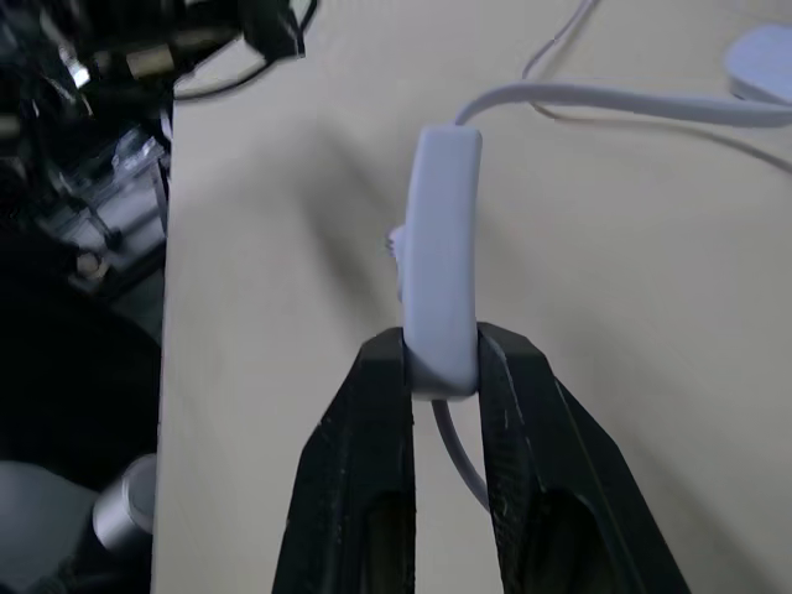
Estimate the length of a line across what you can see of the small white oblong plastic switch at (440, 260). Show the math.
Physical size ≈ 1.4 cm
Edges: (404, 260), (473, 261)
Apparent size = √((473 - 404)² + (261 - 260)²) = 69 px
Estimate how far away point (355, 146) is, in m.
0.335
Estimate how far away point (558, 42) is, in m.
0.301
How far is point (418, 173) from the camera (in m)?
0.103
